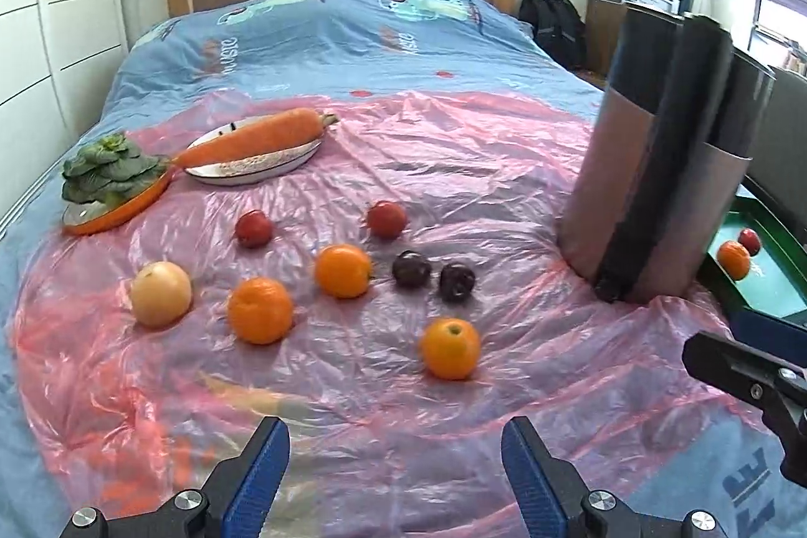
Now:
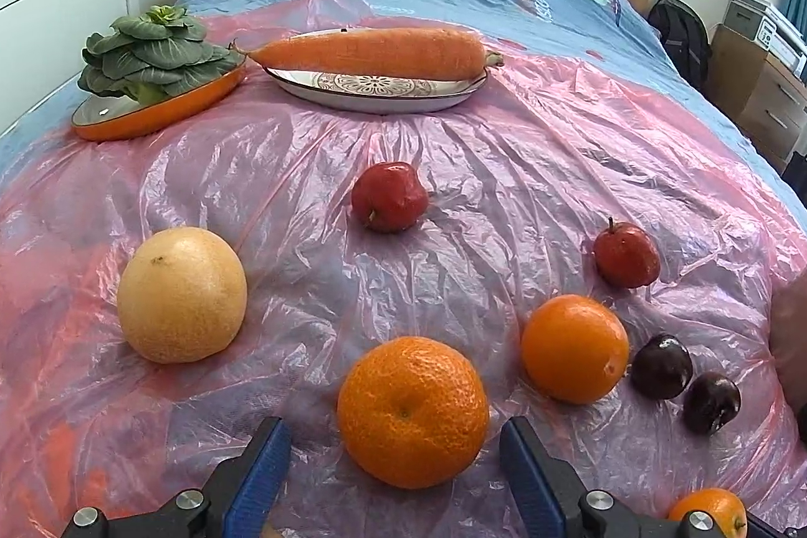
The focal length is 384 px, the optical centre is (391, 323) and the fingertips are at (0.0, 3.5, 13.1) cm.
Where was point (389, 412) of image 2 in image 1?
[242, 304]
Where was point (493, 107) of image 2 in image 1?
[327, 155]
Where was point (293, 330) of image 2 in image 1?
[213, 297]
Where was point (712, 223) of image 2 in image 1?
[487, 178]
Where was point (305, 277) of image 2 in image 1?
[216, 274]
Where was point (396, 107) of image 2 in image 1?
[262, 176]
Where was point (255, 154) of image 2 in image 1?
[186, 224]
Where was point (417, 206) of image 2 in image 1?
[265, 229]
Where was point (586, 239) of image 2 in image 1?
[364, 218]
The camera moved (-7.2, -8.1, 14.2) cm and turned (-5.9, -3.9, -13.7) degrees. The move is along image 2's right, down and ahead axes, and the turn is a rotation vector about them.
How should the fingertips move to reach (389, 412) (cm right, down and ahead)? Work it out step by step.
In image 1: (242, 304)
Lens distortion: small
Corrected for the turn = (242, 304) rotated by (5.9, 3.9, 13.7) degrees = (282, 234)
Parallax in y = 234 - 412 = -178 px
Pixels from centre = 234 - 323 = -89 px
Depth = (focal length * move down - pixels from centre * move ahead) / parallax = (384 * (-8.1) - (-89) * 14.2) / (-178) = (-3110.4 - (-1263.8)) / (-178) = -1846.6 / (-178) = 10.4 cm
Right of the camera = (x - centre x) * depth / focal length = (389 - 391) * 10.4 / 384 = -0.1 cm
Down from the camera = (y - centre y) * depth / focal length = (412 - 323) * 10.4 / 384 = 2.4 cm
Offset = (right, down, depth) - fingertips = (-0.1, 2.4, 10.4) - (0.0, 3.5, 13.1) = (-0.1, -1.1, -2.7) cm
Is that point where the fingertips would close? maybe
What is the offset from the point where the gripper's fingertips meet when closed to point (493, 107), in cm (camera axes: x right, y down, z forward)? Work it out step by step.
In image 1: (327, 155)
Lens distortion: too large to triangulate
Depth by eye ≈ 25.4 cm
Right of the camera ≈ 7.9 cm
Down from the camera ≈ -16.6 cm
Offset = (right, down, depth) - fingertips = (7.9, -16.6, 25.4) - (0.0, 3.5, 13.1) = (7.9, -20.1, 12.3) cm
Is that point where the fingertips would close? no
